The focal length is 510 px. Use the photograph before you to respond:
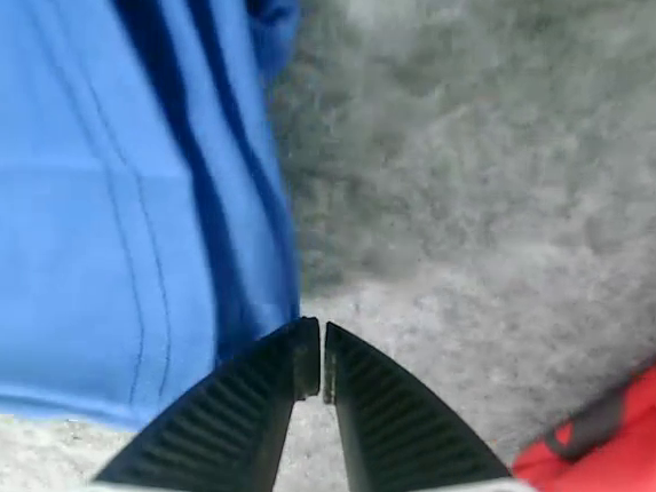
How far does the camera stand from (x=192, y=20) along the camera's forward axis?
0.305ft

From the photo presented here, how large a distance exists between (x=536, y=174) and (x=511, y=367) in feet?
0.20

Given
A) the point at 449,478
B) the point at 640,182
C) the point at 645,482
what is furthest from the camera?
the point at 645,482

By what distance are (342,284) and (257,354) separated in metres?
0.03

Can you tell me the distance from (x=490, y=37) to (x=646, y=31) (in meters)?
0.03

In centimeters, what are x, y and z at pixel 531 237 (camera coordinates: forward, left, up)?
(11.5, -4.6, 0.2)

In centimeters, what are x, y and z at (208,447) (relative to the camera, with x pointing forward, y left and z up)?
(8.8, 2.0, -3.4)

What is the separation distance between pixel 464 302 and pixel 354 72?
6.4 centimetres

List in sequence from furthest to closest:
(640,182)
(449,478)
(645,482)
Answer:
(645,482) > (640,182) > (449,478)

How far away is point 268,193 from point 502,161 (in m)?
0.05

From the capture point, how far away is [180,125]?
0.347 feet

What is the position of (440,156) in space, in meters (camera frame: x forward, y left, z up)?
(0.106, -0.023, 0.019)

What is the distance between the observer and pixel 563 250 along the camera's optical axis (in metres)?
0.12

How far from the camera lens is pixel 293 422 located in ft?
0.55

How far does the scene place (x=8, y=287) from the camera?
14.1 centimetres

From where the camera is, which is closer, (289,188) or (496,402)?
(289,188)

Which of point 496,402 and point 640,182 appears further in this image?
point 496,402

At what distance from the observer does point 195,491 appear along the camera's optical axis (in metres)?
0.08

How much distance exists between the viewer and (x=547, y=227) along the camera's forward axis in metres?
0.11

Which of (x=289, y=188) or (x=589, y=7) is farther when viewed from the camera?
(x=289, y=188)

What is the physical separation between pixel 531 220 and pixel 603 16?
0.04 meters

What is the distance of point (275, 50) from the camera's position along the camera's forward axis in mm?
96

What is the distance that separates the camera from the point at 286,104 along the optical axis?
0.10 m
